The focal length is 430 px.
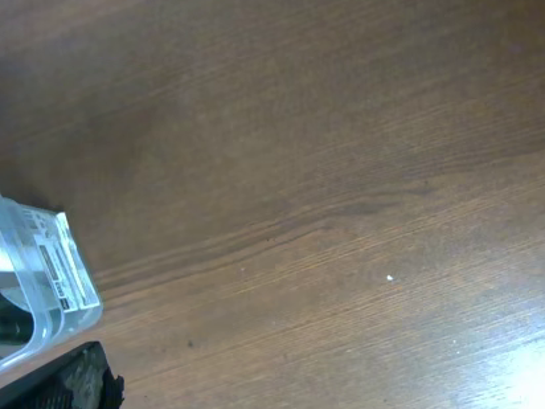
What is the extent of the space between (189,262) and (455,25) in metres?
0.336

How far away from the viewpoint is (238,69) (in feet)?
1.377

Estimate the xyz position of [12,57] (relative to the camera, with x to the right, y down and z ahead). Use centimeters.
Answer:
(-25.9, -14.7, 45.6)

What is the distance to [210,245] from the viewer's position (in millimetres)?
402

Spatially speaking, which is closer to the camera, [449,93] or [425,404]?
[425,404]

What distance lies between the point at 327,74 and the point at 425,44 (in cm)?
9.8

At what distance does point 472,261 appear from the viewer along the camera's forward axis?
1.202ft

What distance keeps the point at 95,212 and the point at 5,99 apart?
0.494 ft

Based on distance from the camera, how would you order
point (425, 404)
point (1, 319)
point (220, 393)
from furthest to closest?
point (220, 393) > point (425, 404) > point (1, 319)

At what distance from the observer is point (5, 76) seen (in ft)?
1.491

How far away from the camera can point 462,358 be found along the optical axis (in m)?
0.358

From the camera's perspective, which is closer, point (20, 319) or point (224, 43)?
point (20, 319)

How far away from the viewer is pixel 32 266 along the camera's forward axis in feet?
1.103

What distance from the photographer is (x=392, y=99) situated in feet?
1.294

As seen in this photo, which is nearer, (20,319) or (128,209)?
(20,319)

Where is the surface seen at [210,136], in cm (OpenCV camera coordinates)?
(-5.7, -6.4, 41.5)

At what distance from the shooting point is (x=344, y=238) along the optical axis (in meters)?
0.385

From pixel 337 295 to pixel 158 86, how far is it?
0.864 feet

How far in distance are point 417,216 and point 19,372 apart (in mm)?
392

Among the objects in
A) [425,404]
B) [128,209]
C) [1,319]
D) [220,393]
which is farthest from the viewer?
[128,209]

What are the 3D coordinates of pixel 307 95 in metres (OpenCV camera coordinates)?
(0.034, -0.103, 0.407)

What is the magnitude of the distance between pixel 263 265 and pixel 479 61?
0.910 ft

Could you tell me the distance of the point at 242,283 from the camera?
0.394 metres
